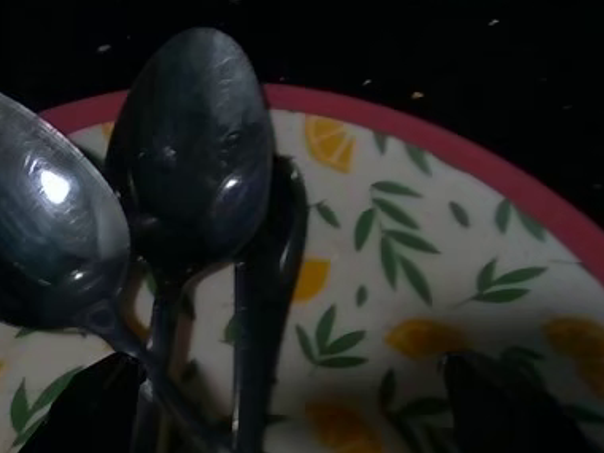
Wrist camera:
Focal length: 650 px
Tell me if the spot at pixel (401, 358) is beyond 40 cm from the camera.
no
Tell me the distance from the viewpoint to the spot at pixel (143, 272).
15.5 cm
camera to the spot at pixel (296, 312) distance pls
15.8 cm
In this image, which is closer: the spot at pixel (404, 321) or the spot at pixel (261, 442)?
the spot at pixel (261, 442)
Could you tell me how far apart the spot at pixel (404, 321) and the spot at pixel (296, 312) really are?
2.7 cm
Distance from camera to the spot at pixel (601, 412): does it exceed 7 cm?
yes
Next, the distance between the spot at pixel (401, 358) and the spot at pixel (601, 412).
4.5 cm
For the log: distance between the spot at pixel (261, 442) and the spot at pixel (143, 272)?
5.0 cm
